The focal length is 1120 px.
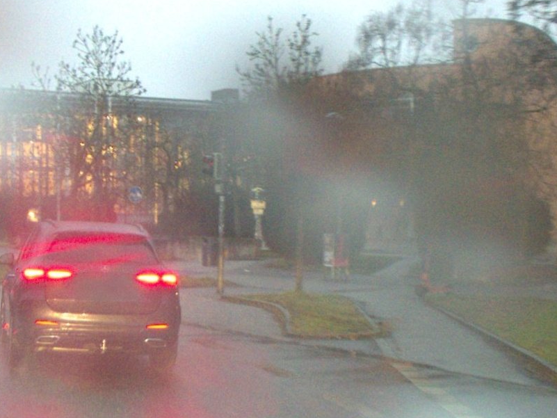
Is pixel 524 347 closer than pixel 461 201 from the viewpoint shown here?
Yes

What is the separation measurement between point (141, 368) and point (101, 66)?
88.5ft

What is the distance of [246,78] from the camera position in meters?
25.6

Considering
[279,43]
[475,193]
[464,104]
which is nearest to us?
[279,43]

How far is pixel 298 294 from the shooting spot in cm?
2434

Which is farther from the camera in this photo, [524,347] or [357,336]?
[357,336]

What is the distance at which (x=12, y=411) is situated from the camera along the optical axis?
9104 mm

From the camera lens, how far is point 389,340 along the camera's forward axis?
1670 centimetres

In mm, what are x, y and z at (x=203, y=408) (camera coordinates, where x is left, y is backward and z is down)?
(773, -11451, 1949)

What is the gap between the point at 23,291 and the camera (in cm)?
1115

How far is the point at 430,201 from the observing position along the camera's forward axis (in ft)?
131

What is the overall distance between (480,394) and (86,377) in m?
3.90

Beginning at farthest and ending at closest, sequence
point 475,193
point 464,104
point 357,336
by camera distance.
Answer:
point 475,193 → point 464,104 → point 357,336

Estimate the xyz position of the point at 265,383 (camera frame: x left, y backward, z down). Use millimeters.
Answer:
(128, -11484, 1707)

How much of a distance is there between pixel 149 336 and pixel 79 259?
1.04 metres

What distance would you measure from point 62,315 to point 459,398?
3992 mm

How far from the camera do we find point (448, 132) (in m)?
36.6

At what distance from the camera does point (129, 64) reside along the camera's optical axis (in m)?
37.2

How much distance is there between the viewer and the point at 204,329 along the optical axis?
455 inches

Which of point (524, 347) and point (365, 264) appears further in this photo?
point (365, 264)

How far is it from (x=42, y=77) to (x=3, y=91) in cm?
1284

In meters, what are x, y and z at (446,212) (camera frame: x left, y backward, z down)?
(-5.81, -39.54, 0.13)

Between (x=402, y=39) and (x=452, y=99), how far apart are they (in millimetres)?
7845
